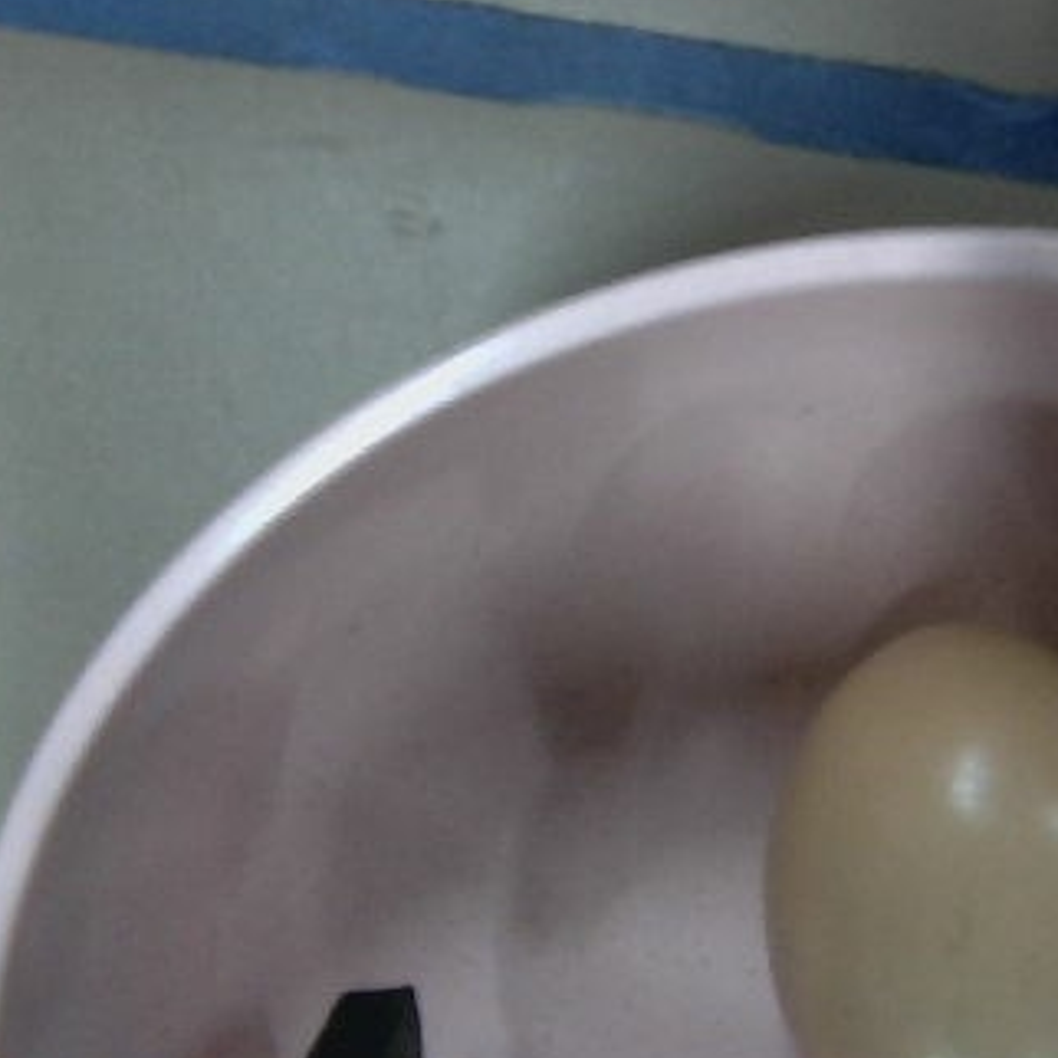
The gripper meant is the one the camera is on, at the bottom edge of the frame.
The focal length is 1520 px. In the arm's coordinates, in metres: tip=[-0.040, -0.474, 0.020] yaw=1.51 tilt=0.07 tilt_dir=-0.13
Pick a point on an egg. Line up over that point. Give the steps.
Egg: pixel (970, 905)
Spot straight below the gripper: (869, 1025)
Gap right in the picture ≈ 0.010 m
Gap up in the picture ≈ 0.019 m
Picture right, in the arm's axes = (cos(yaw), sin(yaw)) = (cos(1.51), sin(1.51)) = (0.061, 0.998)
Picture up, in the arm's axes = (-sin(yaw), cos(yaw)) = (-0.998, 0.061)
Move = gap right × picture right + gap up × picture up = 0.010 × (0.061, 0.998) + 0.019 × (-0.998, 0.061) = (-0.018, 0.011) m
New position = tip + move = (-0.040, -0.474) + (-0.018, 0.011) = (-0.058, -0.463) m
Distance to move = √((-0.018)² + 0.011²) = 0.021 m
Lined up already (within 0.02 m)? 0.021 ≥ 0.02, so no
